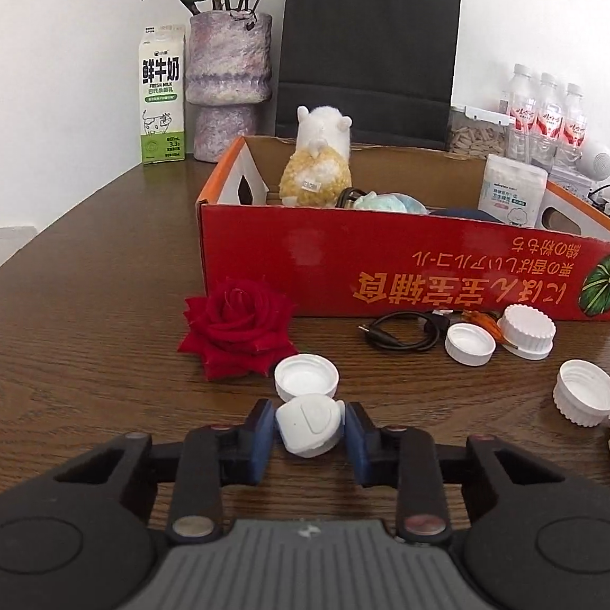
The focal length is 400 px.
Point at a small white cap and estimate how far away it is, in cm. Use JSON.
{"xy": [311, 428], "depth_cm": 15.2}
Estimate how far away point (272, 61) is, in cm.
52.6
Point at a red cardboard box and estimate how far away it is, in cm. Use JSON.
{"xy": [420, 255], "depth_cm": 21.4}
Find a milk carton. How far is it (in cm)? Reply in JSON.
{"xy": [161, 99], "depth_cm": 51.6}
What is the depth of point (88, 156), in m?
0.649
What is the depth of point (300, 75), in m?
0.488
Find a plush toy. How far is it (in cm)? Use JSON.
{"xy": [316, 163], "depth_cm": 27.2}
